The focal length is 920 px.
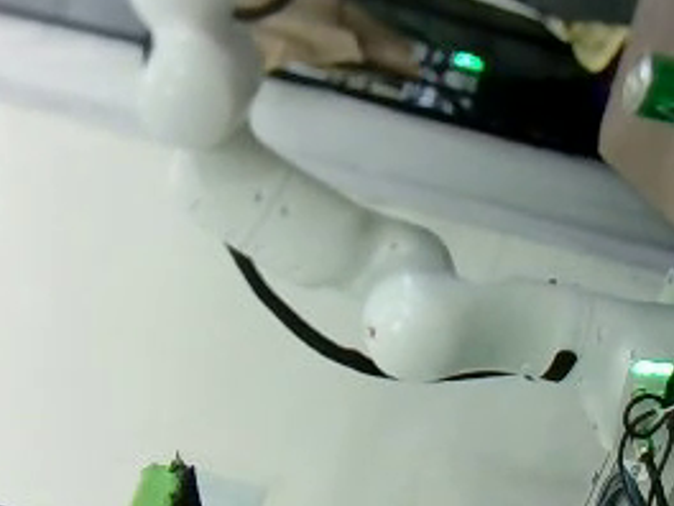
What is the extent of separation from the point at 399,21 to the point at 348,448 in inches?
31.41

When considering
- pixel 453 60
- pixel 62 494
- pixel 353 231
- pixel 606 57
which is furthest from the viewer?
pixel 62 494

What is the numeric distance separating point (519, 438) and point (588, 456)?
0.15m

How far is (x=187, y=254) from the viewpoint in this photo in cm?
165.1

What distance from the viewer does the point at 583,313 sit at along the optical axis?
0.95 m

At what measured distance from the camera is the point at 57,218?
1.64m

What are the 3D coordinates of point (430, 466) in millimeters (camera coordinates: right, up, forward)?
(174, -411, 1760)

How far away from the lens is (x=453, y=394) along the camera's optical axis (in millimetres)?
1712

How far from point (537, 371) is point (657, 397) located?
0.422ft

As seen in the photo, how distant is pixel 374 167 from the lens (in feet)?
5.94

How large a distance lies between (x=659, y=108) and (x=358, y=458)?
48.02 inches

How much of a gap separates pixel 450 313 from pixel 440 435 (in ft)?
2.91

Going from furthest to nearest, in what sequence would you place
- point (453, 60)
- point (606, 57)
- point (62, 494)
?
point (62, 494) → point (453, 60) → point (606, 57)

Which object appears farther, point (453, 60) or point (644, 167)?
point (453, 60)

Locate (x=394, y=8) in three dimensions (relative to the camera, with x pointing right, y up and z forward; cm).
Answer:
(9.7, 42.3, 158.3)

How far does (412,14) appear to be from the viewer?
158.2 centimetres

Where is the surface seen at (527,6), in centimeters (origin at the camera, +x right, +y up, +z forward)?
(32.5, 42.3, 154.3)

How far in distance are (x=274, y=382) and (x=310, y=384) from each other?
6.6 cm

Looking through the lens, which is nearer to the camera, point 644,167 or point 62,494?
point 644,167

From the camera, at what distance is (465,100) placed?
1817mm

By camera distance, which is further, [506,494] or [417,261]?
[506,494]

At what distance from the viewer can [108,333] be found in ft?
5.61

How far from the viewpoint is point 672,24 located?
915mm
